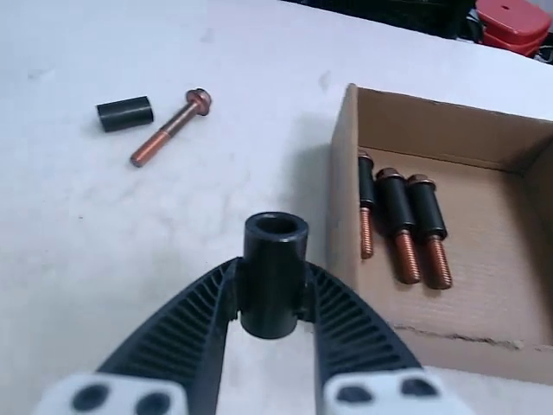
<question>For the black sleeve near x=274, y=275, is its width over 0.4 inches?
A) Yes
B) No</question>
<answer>A</answer>
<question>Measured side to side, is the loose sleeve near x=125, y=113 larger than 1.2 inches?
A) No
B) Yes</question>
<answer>A</answer>
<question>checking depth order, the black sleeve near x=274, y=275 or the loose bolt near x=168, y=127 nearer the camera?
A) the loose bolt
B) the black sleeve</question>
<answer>B</answer>
